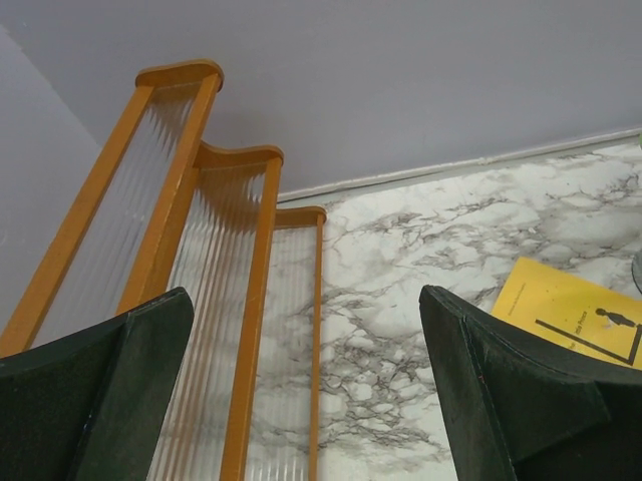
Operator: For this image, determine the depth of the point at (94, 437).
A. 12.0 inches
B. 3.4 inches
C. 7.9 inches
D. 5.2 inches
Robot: B
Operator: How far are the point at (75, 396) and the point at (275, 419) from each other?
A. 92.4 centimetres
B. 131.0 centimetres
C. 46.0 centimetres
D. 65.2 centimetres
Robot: C
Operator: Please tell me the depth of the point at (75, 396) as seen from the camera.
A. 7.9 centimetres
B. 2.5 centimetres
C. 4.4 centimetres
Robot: A
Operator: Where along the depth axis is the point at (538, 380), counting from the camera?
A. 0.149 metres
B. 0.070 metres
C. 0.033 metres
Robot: B
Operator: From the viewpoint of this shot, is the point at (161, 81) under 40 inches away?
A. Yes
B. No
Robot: A
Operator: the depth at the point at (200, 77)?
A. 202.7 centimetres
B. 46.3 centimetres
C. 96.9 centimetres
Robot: B
